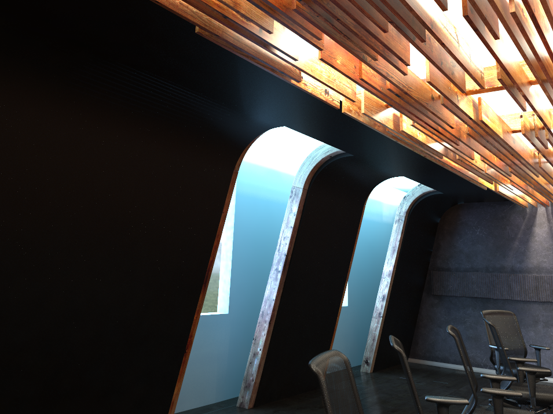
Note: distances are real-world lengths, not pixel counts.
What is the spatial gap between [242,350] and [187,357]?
1.83 meters

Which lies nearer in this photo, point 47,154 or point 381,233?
point 47,154

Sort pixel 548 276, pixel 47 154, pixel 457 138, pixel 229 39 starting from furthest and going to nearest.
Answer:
1. pixel 548 276
2. pixel 457 138
3. pixel 47 154
4. pixel 229 39

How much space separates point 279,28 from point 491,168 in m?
4.58

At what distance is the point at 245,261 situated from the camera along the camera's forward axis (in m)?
7.37

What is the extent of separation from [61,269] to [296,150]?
493cm

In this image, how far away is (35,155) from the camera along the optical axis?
3703mm

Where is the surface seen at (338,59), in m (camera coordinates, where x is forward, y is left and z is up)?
(3.20, -0.40, 0.95)

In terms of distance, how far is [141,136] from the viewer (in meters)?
4.35

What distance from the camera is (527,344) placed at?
9327 millimetres

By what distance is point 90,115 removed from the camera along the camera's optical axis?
3.92 metres

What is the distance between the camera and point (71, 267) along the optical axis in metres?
4.18

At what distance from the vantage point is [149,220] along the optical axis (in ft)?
15.3

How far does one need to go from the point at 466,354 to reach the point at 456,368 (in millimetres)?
5704

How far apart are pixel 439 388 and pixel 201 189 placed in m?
5.36

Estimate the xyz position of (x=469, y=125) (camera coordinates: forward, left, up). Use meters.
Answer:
(4.36, -1.68, 0.71)

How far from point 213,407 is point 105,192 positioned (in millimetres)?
3520

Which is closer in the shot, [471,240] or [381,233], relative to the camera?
[471,240]

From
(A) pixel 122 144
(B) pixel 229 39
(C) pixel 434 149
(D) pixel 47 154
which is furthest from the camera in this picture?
(C) pixel 434 149

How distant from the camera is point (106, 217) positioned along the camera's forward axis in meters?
4.31

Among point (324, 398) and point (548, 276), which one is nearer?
point (324, 398)

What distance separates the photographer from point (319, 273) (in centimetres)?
719

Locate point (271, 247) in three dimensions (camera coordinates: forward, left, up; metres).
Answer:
(7.89, 0.07, -0.61)
